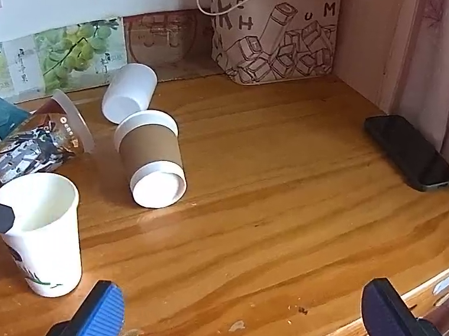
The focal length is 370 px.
The white plastic cup at (43, 242) lies at roughly 22.7 cm from the camera.
From the image, the width of the brown-sleeved cup at (148, 135) is estimated at 5.8 cm.
Judging from the image, the brown-sleeved cup at (148, 135) is about 10.2 cm long.
The range from the camera to the brown-sleeved cup at (148, 135) is 35.3 cm.
